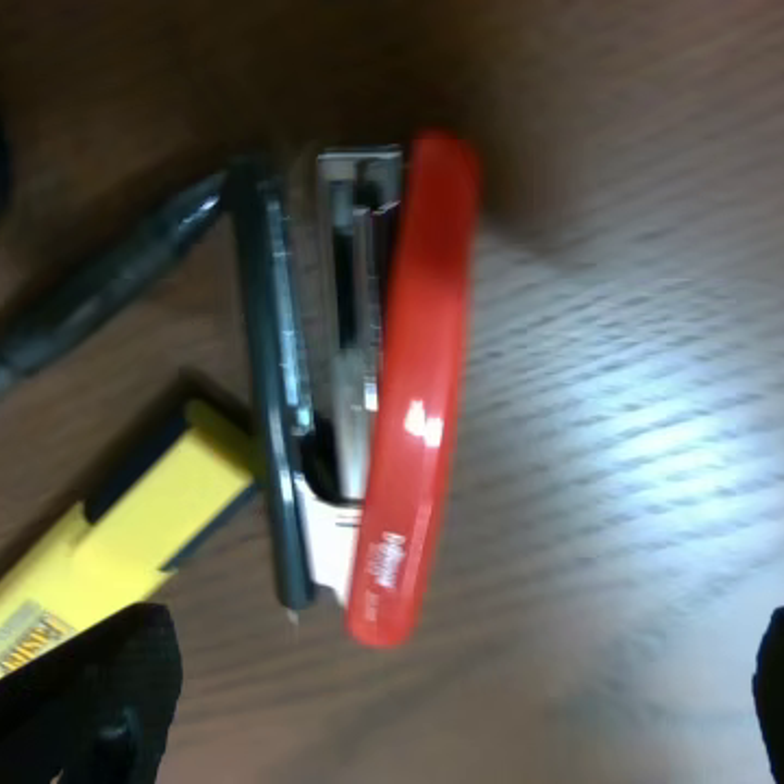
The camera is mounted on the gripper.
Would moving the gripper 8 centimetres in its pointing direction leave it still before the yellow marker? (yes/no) no
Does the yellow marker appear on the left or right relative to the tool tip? left
